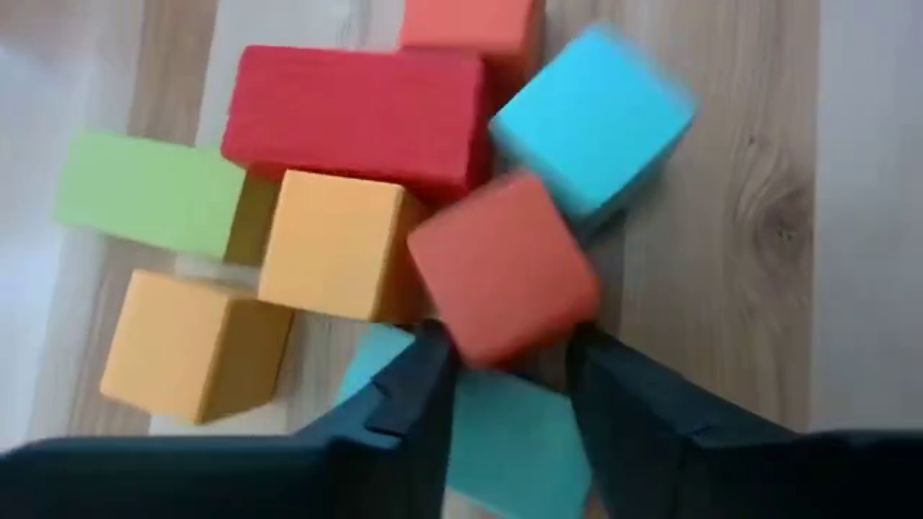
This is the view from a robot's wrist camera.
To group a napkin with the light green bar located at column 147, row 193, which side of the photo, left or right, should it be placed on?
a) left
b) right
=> a)
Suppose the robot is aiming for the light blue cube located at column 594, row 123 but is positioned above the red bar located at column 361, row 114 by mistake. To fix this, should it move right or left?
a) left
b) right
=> b)
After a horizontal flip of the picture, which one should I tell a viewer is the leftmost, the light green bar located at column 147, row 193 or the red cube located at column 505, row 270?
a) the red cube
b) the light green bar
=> a)
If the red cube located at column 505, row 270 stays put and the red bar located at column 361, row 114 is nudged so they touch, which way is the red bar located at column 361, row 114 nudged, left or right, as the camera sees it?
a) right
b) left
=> a)
